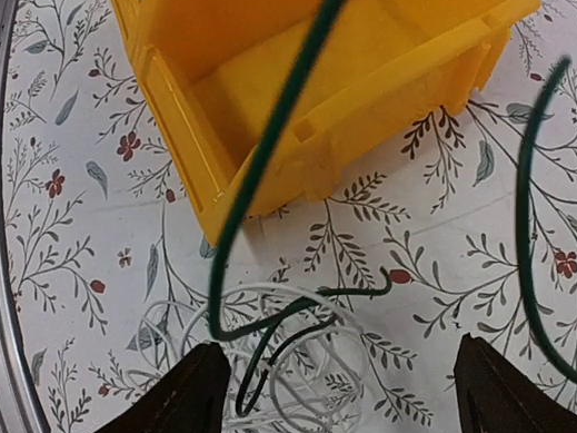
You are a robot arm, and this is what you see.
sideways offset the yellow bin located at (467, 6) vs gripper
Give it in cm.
Right by 6.7 centimetres.

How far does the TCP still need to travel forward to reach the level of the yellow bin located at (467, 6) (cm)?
12.9 centimetres.

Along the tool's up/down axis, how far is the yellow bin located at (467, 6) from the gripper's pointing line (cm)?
Up by 8.8 centimetres.

